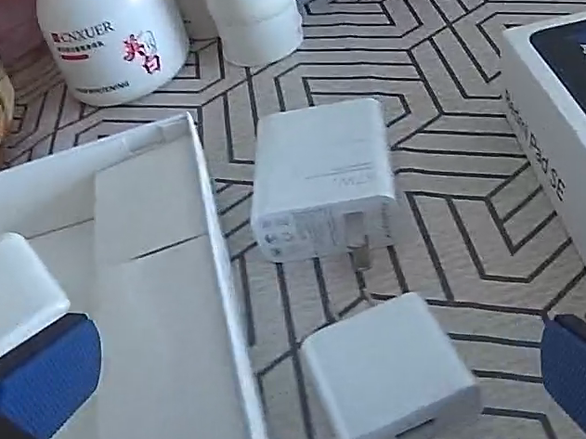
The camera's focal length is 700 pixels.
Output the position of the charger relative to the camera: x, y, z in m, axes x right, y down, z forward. (0.003, 0.004, 0.262)
